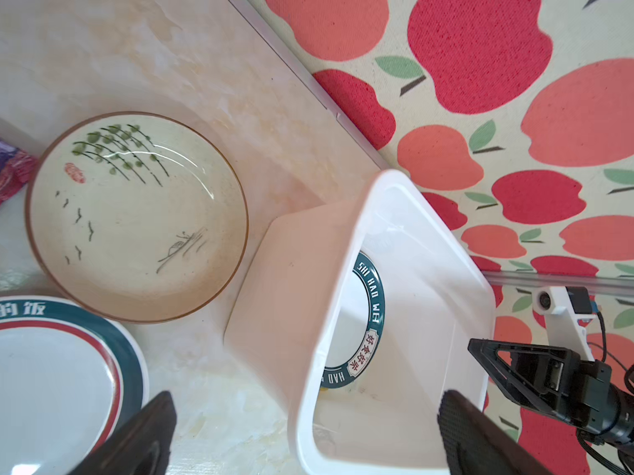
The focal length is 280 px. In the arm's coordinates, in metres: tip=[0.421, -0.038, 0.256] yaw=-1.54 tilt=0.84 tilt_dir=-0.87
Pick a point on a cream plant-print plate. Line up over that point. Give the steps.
Cream plant-print plate: at (135, 216)
Going straight down, the gripper lands at: (153, 303)
Error right in the picture ≈ -0.014 m
Error up in the picture ≈ 0.078 m
Picture right, in the arm's axes = (cos(yaw), sin(yaw)) = (cos(-1.54), sin(-1.54)) = (0.031, -1.000)
Picture up, in the arm's axes = (-sin(yaw), cos(yaw)) = (1.000, 0.031)
Move = error right * picture right + error up * picture up = -0.014 * (0.031, -1.000) + 0.078 * (1.000, 0.031) = (0.078, 0.016) m
Goal = tip + move = (0.421, -0.038) + (0.078, 0.016) = (0.499, -0.022) m
Distance to move = sqrt(0.078^2 + 0.016^2) = 0.080 m
Lined up before the move (within 0.02 m)? 0.080 >= 0.02, so no
